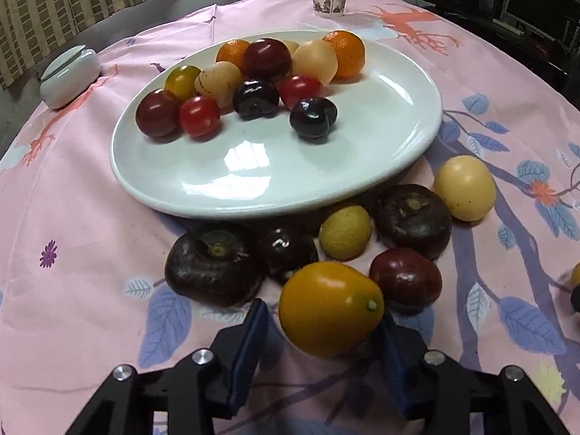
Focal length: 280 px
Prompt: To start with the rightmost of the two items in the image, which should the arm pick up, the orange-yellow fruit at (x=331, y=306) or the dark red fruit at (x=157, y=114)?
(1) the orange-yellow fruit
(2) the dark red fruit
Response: 1

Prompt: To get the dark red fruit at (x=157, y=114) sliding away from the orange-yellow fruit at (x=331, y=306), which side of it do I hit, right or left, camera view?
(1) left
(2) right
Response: 2

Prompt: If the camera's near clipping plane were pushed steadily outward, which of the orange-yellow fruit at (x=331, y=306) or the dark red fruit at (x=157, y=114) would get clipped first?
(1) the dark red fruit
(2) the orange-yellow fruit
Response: 2

